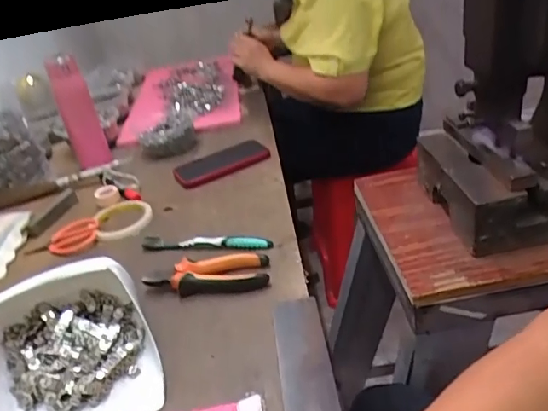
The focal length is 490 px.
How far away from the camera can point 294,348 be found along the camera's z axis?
486mm

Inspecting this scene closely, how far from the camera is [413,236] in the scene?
67.3cm

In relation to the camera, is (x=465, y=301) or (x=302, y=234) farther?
(x=302, y=234)

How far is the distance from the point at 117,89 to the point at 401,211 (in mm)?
895

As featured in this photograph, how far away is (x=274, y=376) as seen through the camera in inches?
18.51

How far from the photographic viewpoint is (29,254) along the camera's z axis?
0.73 m

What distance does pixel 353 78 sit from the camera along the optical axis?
1191 mm

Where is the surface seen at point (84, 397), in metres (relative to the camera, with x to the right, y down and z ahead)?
(-0.180, 0.183, 0.464)

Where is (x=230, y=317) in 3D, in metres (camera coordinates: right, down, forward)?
(-0.048, 0.125, 0.544)

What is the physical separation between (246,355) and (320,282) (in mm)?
1150

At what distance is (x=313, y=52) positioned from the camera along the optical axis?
3.759 ft

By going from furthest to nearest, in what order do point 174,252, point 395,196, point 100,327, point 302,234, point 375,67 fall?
point 302,234 → point 375,67 → point 395,196 → point 174,252 → point 100,327

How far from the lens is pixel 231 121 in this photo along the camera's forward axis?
111.5 cm

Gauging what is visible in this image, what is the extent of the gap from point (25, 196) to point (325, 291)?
949 mm

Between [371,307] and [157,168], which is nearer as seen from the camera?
[157,168]

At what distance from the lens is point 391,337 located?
4.366 ft

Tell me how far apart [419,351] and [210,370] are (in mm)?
276

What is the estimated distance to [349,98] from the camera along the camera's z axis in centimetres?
120.3

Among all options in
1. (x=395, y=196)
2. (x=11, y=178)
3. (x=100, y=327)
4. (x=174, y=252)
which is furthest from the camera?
(x=11, y=178)

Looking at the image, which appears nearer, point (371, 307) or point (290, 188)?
point (371, 307)

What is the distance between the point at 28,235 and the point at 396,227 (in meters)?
0.56

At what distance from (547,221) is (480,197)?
0.10 metres

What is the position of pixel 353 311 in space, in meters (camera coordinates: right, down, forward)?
(0.165, 0.220, 1.013)
